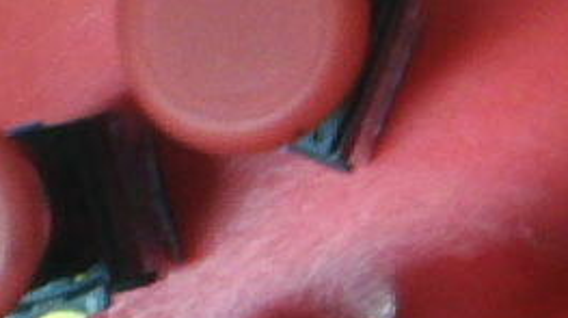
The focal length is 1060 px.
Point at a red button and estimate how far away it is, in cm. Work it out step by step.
Position in the image: (245, 9)
Edge pixels: (119, 21), (368, 21)
Apparent size = 368 - 119 = 249 px
Actual size ~ 3.7 cm
Depth = focal length * actual size / apparent size = 1060 * 3.7 / 249 = 15.8 cm
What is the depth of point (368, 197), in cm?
22.9
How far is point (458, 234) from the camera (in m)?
0.225
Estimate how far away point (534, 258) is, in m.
0.222
